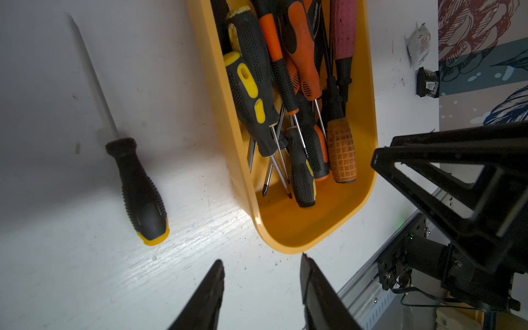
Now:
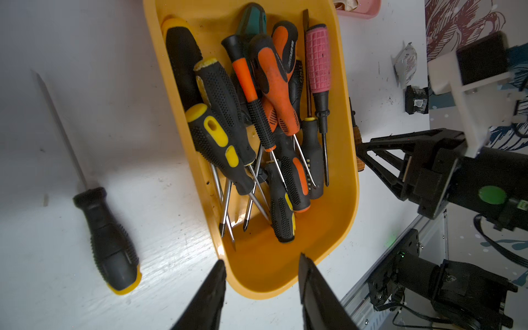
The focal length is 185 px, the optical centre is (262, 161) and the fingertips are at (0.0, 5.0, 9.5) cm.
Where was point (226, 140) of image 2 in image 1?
[256, 92]
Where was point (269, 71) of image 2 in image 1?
[299, 27]
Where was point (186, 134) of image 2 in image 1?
[223, 78]
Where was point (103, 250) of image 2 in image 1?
[135, 198]
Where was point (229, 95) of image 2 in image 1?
[261, 47]
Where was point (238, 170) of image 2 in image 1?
[263, 129]
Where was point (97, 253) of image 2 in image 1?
[128, 201]
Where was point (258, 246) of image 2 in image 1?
[278, 212]
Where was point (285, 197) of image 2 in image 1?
[306, 163]
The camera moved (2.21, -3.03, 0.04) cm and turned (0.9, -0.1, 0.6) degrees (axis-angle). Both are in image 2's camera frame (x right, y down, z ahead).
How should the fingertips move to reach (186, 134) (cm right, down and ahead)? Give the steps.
Same point in image 1: (223, 78)
Lens distortion: small
Without the rotation = (223, 78) rotated by (-0.9, 0.1, -0.6) degrees = (223, 82)
Parallax in y = 82 - 134 = -52 px
Pixels from centre = 82 - 161 = -79 px
Depth = (focal length · move down - pixels from centre · move ahead) / parallax = (185 · (-3.03) - (-79) · 0.04) / (-52) = (-560.55 - (-3.16)) / (-52) = -557.39 / (-52) = 10.7 cm
Right of the camera = (x - centre x) · depth / focal length = (186 - 262) · 10.7 / 185 = -4.4 cm
Down from the camera = (y - centre y) · depth / focal length = (134 - 161) · 10.7 / 185 = -1.6 cm
From the fingertips = (right, down, depth) - fingertips = (-4.4, -1.6, 10.7) - (0.0, 5.0, 9.5) = (-4.4, -6.6, 1.2) cm
Between the fingers? no
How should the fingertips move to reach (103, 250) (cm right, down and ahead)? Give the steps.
Same point in image 1: (135, 198)
Lens distortion: small, but non-square pixels can throw off triangulation
Estimated depth ≈ 12.7 cm
Right of the camera ≈ -10.9 cm
Down from the camera ≈ 5.7 cm
From the fingertips = (right, down, depth) - fingertips = (-10.9, 5.7, 12.7) - (0.0, 5.0, 9.5) = (-10.9, 0.7, 3.2) cm
Between the fingers? no
